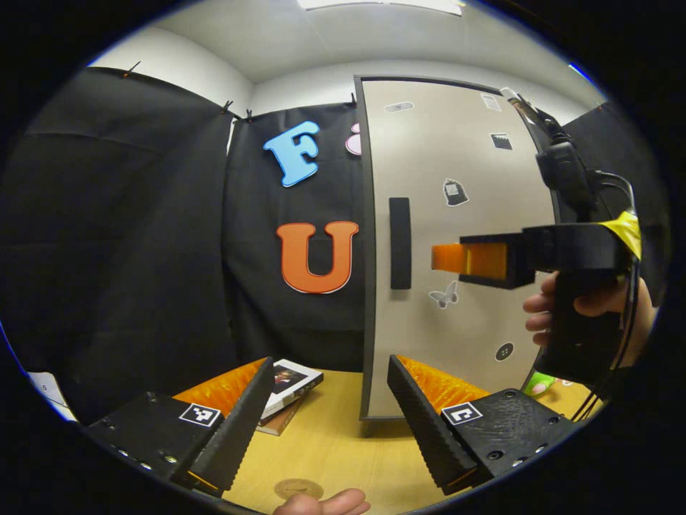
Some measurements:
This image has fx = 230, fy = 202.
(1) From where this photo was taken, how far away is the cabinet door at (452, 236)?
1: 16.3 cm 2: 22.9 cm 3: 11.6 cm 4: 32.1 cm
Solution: 4
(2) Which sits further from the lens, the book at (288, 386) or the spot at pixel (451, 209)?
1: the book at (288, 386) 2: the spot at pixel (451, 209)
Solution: 1
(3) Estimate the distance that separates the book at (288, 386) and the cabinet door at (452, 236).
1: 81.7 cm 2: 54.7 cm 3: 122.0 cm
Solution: 2
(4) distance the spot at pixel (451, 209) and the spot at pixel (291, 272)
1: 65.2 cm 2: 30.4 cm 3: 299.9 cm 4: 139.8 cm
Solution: 1
